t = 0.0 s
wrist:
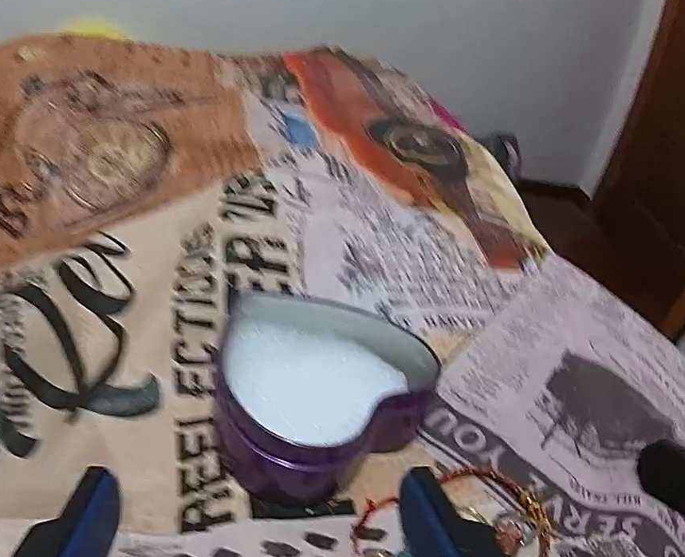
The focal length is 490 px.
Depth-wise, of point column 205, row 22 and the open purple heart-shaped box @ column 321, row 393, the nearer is the open purple heart-shaped box @ column 321, row 393.
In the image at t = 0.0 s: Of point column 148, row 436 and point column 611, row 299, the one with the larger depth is point column 611, row 299.
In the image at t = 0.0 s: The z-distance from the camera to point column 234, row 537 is 15.2 centimeters.
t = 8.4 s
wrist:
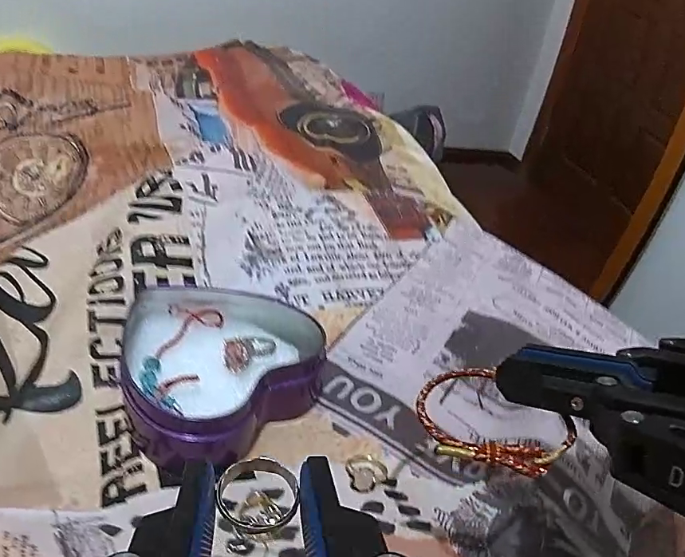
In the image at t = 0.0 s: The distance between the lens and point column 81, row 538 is 7.4 centimeters.
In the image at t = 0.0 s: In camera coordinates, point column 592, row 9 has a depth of 155.3 centimeters.
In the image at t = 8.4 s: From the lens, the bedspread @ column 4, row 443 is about 18.9 centimeters away.
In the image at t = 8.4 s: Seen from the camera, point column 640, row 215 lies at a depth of 110.1 centimeters.
